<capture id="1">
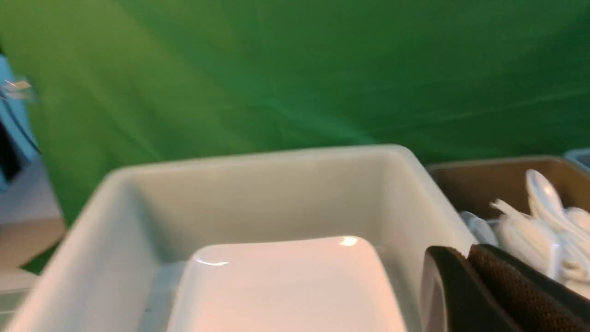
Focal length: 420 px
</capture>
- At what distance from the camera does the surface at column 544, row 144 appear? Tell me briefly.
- Around 63.4 centimetres.
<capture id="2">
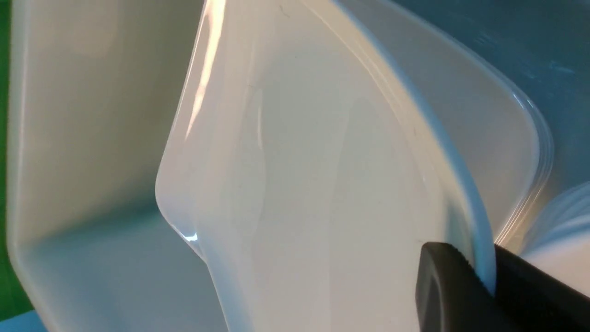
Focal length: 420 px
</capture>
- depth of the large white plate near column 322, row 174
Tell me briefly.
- Estimated at 22.9 centimetres.
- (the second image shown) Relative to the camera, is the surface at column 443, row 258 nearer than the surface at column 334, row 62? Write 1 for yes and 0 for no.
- 1
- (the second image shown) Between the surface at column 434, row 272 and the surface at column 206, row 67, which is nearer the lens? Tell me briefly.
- I'd say the surface at column 434, row 272.
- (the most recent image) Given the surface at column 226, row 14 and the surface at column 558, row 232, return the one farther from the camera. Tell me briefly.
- The surface at column 226, row 14, I'd say.
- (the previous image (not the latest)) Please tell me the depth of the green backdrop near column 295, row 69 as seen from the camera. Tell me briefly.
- The camera is 54.3 centimetres from the green backdrop near column 295, row 69.
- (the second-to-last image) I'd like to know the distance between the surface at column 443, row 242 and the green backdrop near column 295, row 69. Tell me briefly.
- roughly 28.0 centimetres
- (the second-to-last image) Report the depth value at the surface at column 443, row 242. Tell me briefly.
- Around 43.5 centimetres.
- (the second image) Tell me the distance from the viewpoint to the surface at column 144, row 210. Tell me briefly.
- Close to 44.2 centimetres.
